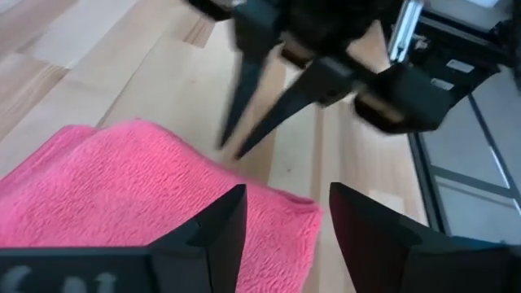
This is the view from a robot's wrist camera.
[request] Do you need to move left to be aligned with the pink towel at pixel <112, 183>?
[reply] Yes.
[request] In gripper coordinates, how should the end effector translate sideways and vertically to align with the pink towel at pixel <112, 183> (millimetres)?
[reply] 109 millimetres left; 24 millimetres down.
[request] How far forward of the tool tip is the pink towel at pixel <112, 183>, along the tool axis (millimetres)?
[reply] 57 millimetres.
